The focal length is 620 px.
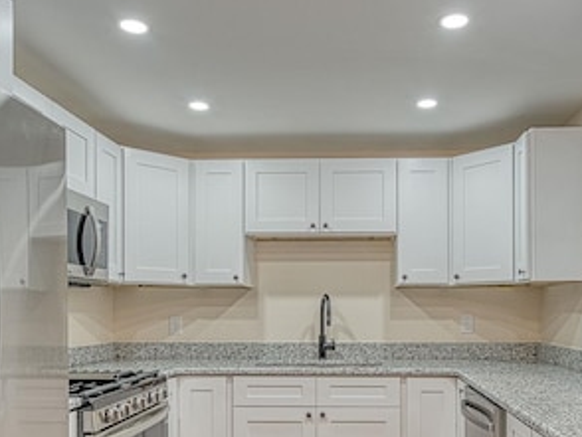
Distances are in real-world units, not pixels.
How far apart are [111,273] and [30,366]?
1838 millimetres

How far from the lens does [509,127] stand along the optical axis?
383cm

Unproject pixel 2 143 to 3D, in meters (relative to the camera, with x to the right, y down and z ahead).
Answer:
(-0.70, -0.17, 1.62)

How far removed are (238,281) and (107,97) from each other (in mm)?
1267

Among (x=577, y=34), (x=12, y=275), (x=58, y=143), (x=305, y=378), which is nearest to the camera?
(x=12, y=275)

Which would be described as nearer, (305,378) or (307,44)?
(307,44)

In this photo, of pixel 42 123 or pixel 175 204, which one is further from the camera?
pixel 175 204

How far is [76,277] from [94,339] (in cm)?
120

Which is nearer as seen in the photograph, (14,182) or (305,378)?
(14,182)

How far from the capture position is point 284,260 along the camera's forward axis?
13.7 ft

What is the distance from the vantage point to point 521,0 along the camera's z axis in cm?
234

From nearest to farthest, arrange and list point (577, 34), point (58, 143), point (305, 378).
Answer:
1. point (58, 143)
2. point (577, 34)
3. point (305, 378)

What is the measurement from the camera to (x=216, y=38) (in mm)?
2730

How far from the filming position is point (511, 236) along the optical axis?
342 centimetres

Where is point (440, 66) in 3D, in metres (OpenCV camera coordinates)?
(0.70, -0.68, 2.92)

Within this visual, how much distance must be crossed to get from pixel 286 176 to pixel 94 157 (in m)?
1.13

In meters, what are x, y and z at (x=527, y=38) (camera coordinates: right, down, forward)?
(0.99, -0.73, 2.63)

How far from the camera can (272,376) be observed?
3443mm

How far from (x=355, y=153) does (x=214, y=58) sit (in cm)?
162

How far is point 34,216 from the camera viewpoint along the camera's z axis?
1749 mm

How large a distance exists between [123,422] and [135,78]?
1.64m

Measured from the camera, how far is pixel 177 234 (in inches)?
153

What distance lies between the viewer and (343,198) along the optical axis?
3887 millimetres
